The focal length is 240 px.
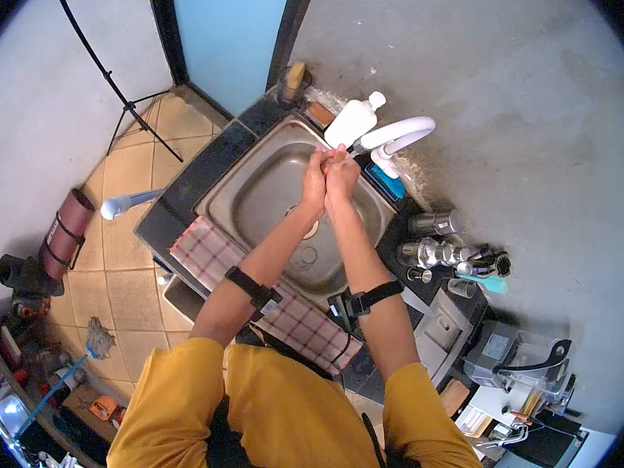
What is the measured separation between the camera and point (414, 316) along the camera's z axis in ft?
2.381

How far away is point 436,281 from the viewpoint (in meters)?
0.749

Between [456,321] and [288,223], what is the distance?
827mm

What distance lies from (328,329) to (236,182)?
0.466 metres

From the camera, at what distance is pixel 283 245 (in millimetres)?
387

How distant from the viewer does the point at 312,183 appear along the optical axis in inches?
16.53

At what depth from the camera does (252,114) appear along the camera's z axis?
0.592m

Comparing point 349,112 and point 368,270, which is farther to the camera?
point 349,112

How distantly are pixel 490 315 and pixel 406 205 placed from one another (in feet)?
2.246

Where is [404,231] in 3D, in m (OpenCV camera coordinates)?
(0.289, -0.008, 0.716)

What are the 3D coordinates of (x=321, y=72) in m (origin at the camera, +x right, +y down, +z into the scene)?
(0.025, -0.403, 0.501)

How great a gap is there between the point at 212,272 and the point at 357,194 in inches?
18.56

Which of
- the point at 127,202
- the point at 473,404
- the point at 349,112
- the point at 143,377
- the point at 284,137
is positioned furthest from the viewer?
the point at 473,404

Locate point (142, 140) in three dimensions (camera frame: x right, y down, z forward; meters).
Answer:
(-1.085, -0.609, 1.182)

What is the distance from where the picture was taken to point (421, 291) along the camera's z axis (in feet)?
2.377

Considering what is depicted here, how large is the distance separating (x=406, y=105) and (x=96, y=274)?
1918mm

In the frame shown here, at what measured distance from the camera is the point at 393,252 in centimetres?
70.8

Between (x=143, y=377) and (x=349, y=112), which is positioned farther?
(x=349, y=112)

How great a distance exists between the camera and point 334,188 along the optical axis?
0.422 meters

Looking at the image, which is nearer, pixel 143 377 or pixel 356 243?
pixel 143 377

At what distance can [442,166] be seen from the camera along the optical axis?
52.0cm

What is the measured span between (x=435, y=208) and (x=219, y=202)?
0.625 metres

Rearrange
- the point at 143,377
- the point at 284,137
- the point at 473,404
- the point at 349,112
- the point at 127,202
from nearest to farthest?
the point at 143,377 < the point at 127,202 < the point at 349,112 < the point at 284,137 < the point at 473,404
